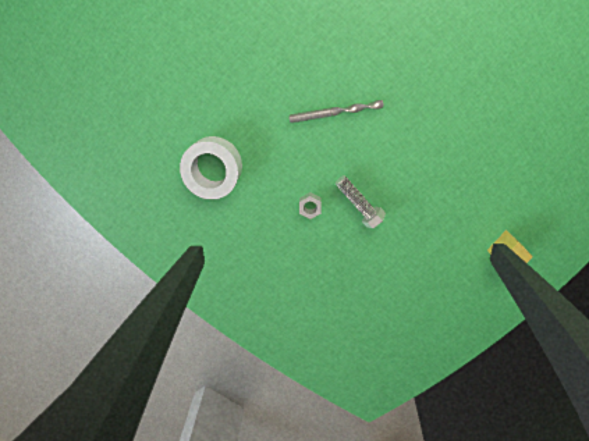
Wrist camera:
Q: left or right to line up w/ the roll of tape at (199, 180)?
A: left
Q: Euclidean distance, fingertips → the drill bit in mm? Digits only.
A: 215
Q: how far the nut from gripper fingers
[mm] Digits only.
A: 230
Q: How far is the bolt from me, looking through this camera in mm? Digits only.
A: 326
